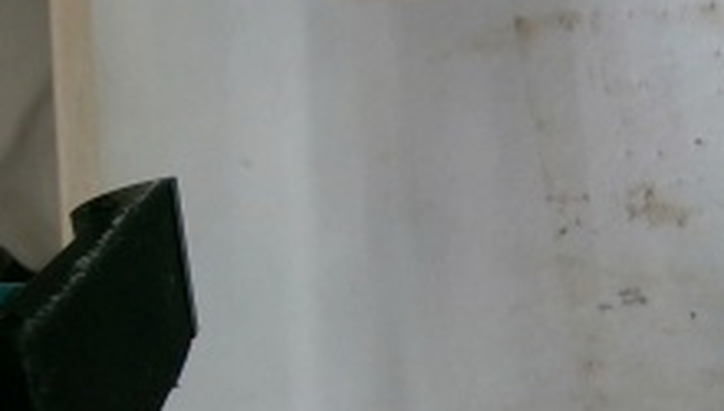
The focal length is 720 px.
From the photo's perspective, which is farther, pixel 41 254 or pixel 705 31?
pixel 41 254

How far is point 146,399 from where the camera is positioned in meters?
0.091

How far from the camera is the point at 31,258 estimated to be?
0.375 metres

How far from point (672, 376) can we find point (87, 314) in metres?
0.192

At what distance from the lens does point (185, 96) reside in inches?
9.28

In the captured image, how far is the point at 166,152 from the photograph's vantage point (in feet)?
0.758

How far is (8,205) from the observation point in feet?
1.197

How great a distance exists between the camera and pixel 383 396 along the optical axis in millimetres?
213

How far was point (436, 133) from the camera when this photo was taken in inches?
9.22

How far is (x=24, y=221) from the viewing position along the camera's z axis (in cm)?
36.9

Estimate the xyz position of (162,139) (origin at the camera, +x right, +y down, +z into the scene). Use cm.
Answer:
(-6.2, -2.0, 23.2)

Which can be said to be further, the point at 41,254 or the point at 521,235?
the point at 41,254

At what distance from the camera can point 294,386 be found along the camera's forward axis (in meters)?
0.214

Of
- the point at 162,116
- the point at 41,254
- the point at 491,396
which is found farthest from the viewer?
the point at 41,254

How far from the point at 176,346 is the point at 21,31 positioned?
0.319m

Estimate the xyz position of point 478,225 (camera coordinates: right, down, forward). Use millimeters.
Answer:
(38, 7, 227)

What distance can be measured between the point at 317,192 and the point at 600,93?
0.100m

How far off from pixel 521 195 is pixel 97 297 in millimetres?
169

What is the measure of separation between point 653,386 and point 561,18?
126 mm

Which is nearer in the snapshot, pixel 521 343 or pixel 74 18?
pixel 521 343

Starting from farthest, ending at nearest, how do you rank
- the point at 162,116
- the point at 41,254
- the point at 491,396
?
the point at 41,254 > the point at 162,116 > the point at 491,396

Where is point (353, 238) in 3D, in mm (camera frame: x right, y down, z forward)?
(-2, 11, 225)

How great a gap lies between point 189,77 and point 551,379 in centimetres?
15.0
